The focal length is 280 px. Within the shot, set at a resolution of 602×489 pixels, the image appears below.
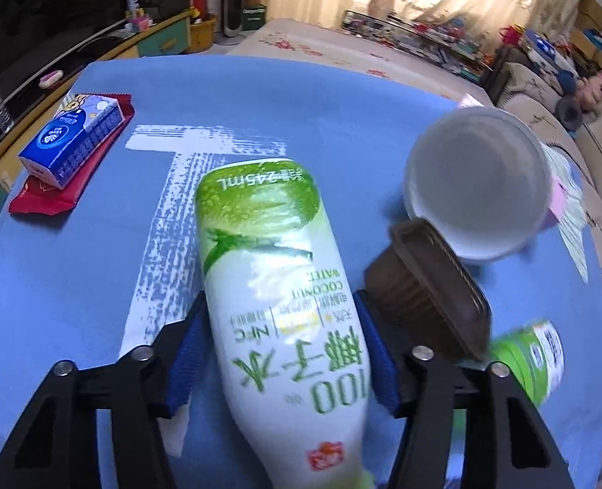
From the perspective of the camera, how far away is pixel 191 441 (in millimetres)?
88

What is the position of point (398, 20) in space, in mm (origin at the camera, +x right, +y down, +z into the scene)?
(889, -1880, 1755)

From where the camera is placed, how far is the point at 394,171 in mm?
175

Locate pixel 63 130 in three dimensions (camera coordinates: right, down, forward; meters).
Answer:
(-0.141, -0.067, 0.115)

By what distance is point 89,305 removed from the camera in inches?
4.12

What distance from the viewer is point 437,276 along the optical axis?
10.8cm

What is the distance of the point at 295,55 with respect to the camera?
4.533 ft

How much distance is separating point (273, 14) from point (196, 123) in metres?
2.690

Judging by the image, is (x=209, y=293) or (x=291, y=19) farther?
(x=291, y=19)

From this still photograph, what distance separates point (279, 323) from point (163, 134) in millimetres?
151

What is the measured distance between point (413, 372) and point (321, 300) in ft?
0.120

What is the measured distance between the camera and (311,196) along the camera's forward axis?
0.099 m

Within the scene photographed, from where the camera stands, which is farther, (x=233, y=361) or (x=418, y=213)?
(x=418, y=213)

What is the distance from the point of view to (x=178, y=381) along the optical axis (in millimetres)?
71

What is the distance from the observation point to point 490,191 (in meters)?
0.128

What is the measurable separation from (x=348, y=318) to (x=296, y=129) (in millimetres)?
138

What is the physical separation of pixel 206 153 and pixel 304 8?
2.666 meters

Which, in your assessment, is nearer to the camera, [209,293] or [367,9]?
[209,293]

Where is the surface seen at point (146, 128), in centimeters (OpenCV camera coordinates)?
(-10.5, -7.9, 16.2)

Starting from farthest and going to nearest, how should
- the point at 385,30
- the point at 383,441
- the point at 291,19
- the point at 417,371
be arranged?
the point at 291,19 > the point at 385,30 > the point at 383,441 > the point at 417,371

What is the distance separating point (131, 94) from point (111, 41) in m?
1.467

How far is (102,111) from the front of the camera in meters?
0.132

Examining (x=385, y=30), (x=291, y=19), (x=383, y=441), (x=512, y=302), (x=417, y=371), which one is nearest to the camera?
(x=417, y=371)
